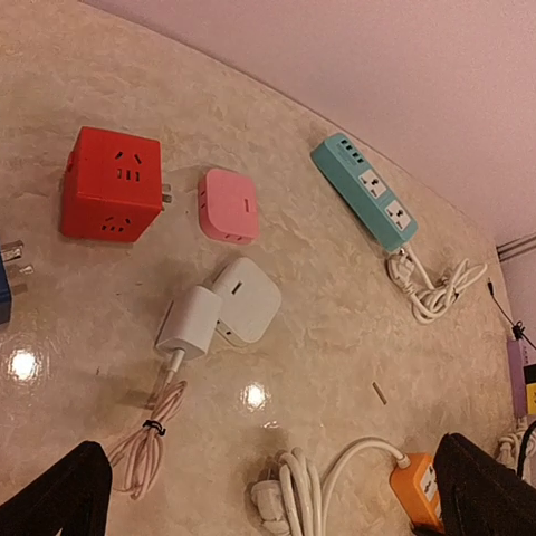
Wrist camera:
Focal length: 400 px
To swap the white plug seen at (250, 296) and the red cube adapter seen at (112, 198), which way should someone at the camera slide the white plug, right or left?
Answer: Left.
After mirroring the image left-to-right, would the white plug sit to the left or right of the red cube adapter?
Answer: Left.
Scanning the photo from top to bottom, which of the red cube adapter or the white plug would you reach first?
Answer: The red cube adapter.
